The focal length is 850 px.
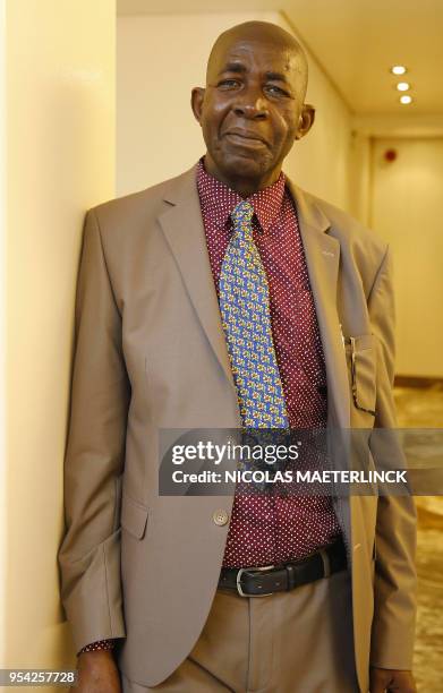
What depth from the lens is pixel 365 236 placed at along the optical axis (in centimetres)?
165

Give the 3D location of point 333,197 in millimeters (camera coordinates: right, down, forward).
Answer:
(1006, -1336, 7609)

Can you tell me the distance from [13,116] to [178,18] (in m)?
4.40

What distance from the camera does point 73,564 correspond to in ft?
4.59

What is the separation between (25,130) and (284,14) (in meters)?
4.42

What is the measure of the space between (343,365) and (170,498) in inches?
14.9

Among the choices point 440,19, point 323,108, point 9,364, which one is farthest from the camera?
point 323,108

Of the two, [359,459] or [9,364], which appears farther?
[359,459]

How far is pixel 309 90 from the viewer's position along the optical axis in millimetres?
6273

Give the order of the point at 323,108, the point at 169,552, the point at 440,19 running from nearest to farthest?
the point at 169,552, the point at 440,19, the point at 323,108

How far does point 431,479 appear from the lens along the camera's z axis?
588 centimetres

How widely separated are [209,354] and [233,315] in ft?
0.31

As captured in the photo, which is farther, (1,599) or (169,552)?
(169,552)

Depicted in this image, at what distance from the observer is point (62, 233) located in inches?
53.6

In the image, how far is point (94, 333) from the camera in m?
1.41

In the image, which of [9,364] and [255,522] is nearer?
[9,364]

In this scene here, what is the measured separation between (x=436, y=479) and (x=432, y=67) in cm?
325

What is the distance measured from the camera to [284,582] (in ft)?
4.73

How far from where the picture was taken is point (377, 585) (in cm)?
166

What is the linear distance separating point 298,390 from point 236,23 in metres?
4.21

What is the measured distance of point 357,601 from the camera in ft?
4.89

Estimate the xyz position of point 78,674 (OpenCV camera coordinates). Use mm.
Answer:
(-233, 536, 1386)

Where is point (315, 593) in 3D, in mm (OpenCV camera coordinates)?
(166, 436, 1496)
